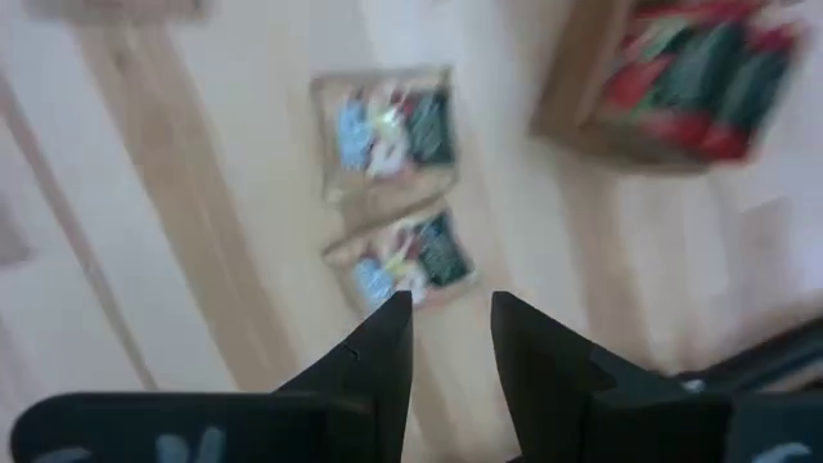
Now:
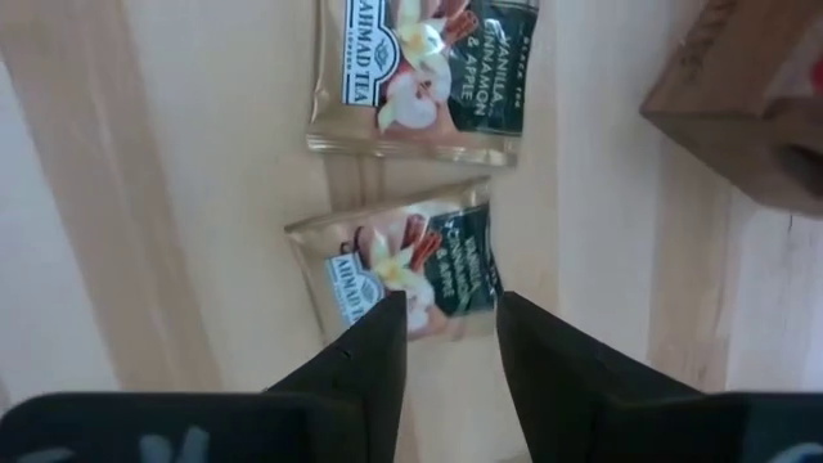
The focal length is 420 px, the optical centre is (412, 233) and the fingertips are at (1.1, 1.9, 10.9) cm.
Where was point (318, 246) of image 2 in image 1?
[345, 260]
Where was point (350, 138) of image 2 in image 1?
[352, 188]
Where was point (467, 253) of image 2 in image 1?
[442, 244]
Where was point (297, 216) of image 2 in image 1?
[328, 243]
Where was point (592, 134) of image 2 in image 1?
[500, 154]
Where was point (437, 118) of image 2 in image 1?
[403, 165]
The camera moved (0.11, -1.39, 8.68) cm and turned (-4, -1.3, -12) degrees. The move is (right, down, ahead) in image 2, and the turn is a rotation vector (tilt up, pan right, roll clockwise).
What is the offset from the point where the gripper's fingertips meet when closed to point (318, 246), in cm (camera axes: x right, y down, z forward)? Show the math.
Match in image 1: (345, 260)
Lens distortion: small
Corrected for the turn = (345, 260) rotated by (4, 1.3, 12) degrees = (354, 217)
Parallax in x = 354 - 318 = 36 px
Pixels from centre = 354 - 412 = -58 px
Depth = (focal length * move right - pixels from centre * move ahead) / parallax = (420 * 0.11 - (-58) * 8.68) / 36 = (46.2 - (-503.44)) / 36 = 549.64 / 36 = 15.3 cm
Right of the camera = (x - centre x) * depth / focal length = (318 - 412) * 15.3 / 420 = -3.4 cm
Down from the camera = (y - centre y) * depth / focal length = (246 - 233) * 15.3 / 420 = 0.5 cm
From the fingertips = (right, down, depth) - fingertips = (-3.4, 0.5, 15.3) - (1.1, 1.9, 10.9) = (-4.5, -1.4, 4.4) cm
Would closing now pinch that exact spot? no
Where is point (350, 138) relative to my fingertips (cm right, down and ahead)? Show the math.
Match in image 1: (352, 188)
Lens distortion: small
Corrected for the turn = (352, 188) rotated by (4, 1.3, 12) degrees = (375, 148)
Parallax in x = 375 - 350 = 25 px
Pixels from centre = 375 - 412 = -37 px
Depth = (focal length * move right - pixels from centre * move ahead) / parallax = (420 * 0.11 - (-37) * 8.68) / 25 = (46.2 - (-321.16)) / 25 = 367.36 / 25 = 14.7 cm
Right of the camera = (x - centre x) * depth / focal length = (350 - 412) * 14.7 / 420 = -2.2 cm
Down from the camera = (y - centre y) * depth / focal length = (138 - 233) * 14.7 / 420 = -3.3 cm
From the fingertips = (right, down, depth) - fingertips = (-2.2, -3.3, 14.7) - (1.1, 1.9, 10.9) = (-3.3, -5.2, 3.8) cm
Would closing now pinch that exact spot? no
